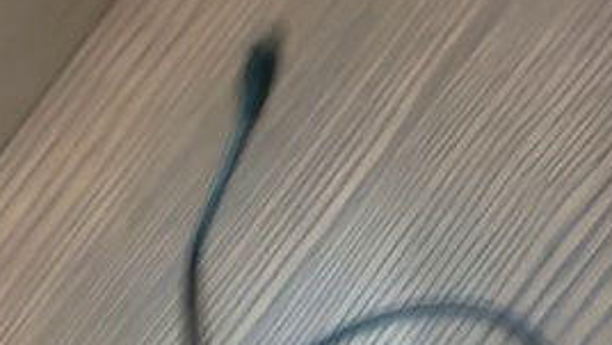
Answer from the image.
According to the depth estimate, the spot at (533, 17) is 336mm from the camera.
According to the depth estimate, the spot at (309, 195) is 343mm from the camera.
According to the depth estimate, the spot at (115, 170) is 379mm from the camera.
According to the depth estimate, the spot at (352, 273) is 327mm from the camera.
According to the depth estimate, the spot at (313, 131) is 352mm from the camera.
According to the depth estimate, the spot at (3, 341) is 370mm from the camera.
